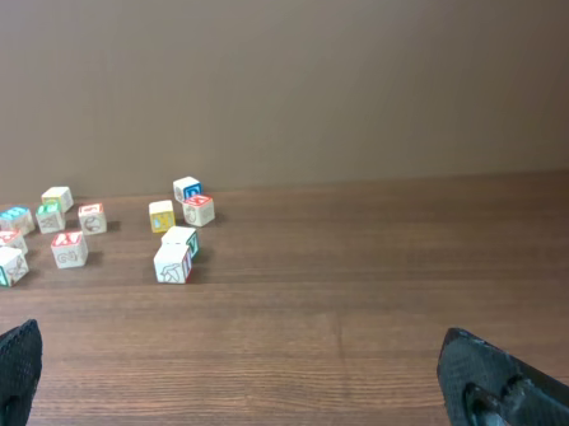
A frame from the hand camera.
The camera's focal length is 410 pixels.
If I poke the cream cubes on its right side, will it slide toward the centre of the photo?
a) yes b) no
-> b
In photo terms, if a rope tied to the cream cubes is pulled rightwards, does the cream cubes move away from the centre or toward the centre?
a) away from the centre b) toward the centre
-> b
